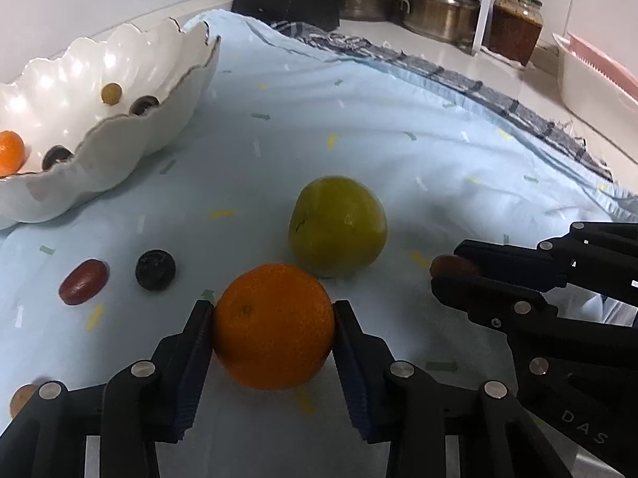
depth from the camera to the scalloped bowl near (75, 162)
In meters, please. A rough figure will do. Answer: 0.14 m
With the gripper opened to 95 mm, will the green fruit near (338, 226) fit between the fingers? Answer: yep
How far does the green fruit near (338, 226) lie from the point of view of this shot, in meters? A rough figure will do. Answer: 0.14 m
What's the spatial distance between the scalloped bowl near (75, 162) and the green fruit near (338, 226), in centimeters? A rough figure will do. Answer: 13 cm
